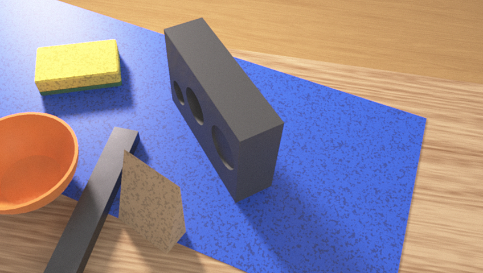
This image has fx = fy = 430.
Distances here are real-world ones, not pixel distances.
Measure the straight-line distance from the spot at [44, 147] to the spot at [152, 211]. 15.8 cm
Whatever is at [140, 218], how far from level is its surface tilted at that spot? 72 deg
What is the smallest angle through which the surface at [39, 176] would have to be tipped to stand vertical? 90 deg
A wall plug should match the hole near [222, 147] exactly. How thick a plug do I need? 4.6 cm
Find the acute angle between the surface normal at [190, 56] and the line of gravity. 0 deg
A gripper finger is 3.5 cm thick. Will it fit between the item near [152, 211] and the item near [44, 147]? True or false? true
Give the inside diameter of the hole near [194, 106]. 4.1 cm
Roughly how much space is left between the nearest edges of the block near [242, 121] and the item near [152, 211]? 5.7 cm
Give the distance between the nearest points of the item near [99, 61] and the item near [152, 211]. 15.9 cm
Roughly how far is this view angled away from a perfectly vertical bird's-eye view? 37 deg
